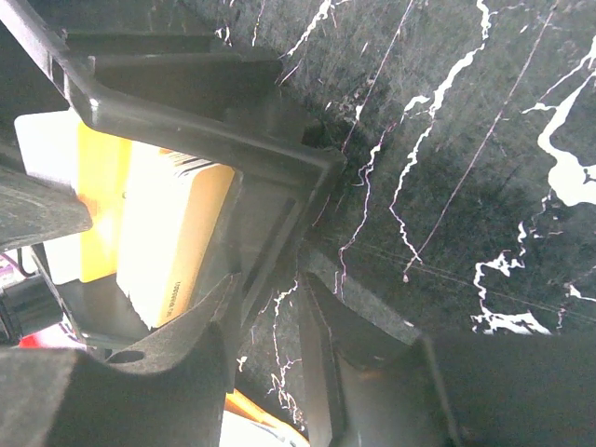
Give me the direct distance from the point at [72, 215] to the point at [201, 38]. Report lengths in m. 0.075 metres
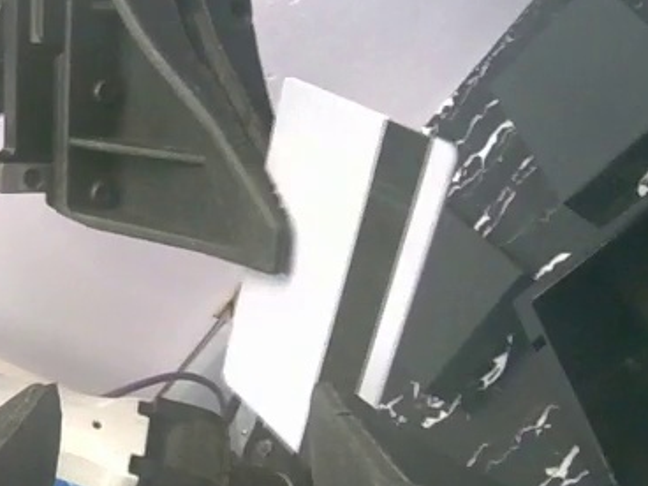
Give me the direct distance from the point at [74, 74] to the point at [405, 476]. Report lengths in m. 0.165 metres
